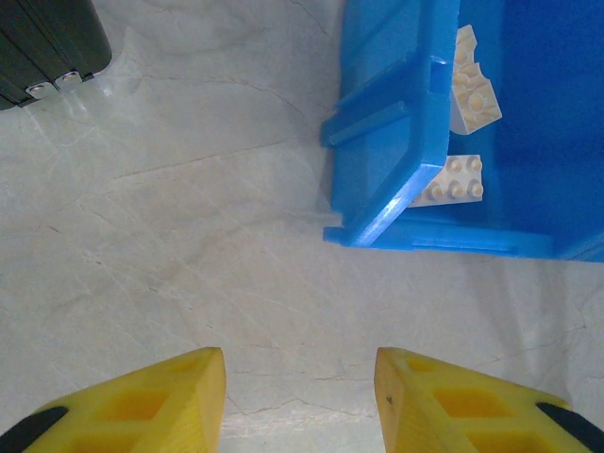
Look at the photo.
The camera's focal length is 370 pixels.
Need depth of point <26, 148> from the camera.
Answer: roughly 18.9 centimeters
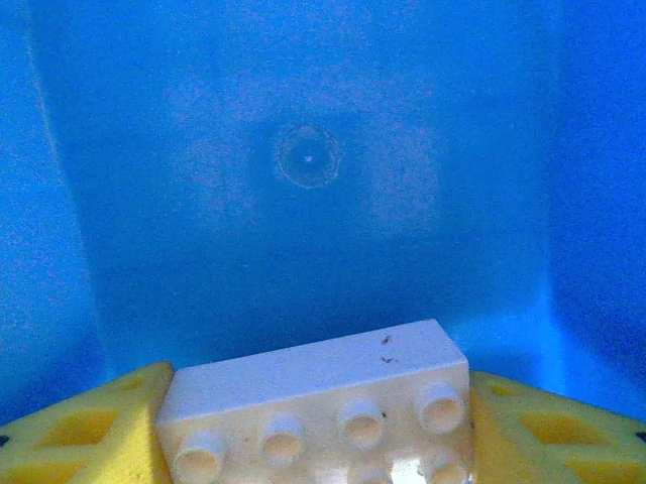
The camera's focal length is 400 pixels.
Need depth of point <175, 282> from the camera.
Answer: roughly 10.5 centimeters
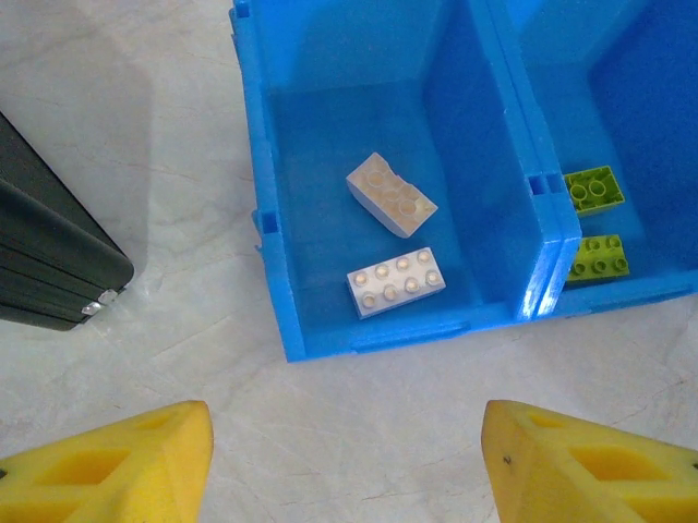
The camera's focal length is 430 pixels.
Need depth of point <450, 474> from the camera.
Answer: roughly 29.0 centimeters
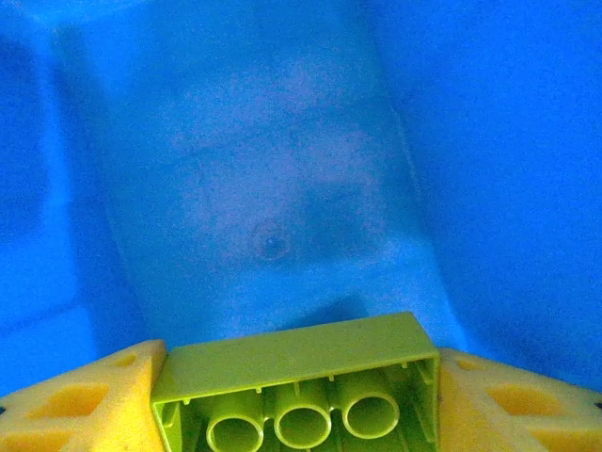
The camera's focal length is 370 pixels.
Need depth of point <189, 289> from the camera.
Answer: roughly 15.4 centimeters
